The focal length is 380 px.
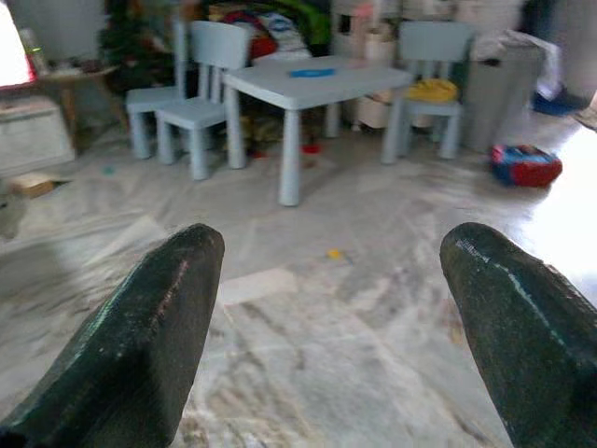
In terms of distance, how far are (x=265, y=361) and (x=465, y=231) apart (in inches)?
38.52

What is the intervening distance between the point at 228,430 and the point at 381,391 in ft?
1.234

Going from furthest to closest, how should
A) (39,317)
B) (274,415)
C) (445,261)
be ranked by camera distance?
(39,317)
(274,415)
(445,261)

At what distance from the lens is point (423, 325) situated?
1.112m

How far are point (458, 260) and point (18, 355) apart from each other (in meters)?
1.210

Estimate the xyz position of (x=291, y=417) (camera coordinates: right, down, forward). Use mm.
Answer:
(-15, 459, 879)

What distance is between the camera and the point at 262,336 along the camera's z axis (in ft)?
3.474

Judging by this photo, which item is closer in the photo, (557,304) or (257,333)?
(557,304)

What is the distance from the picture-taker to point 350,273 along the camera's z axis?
1276mm

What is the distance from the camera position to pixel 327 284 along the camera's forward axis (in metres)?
1.234

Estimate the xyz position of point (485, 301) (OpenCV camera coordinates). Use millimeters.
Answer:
(40, 17, 80)

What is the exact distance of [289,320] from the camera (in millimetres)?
1106

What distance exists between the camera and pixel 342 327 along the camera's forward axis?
3.588ft

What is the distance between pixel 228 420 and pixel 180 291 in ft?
3.038

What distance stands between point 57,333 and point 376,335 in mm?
877

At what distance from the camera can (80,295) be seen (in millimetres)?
1160

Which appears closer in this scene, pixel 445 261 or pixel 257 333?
pixel 445 261

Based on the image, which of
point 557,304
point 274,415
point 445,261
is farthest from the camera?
point 274,415

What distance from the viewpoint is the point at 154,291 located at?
0.217ft

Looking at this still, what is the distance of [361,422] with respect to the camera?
87.4 centimetres

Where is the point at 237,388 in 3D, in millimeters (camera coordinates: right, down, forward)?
(-148, 415, 931)

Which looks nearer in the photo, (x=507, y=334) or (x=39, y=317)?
(x=507, y=334)

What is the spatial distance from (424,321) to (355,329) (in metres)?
0.211
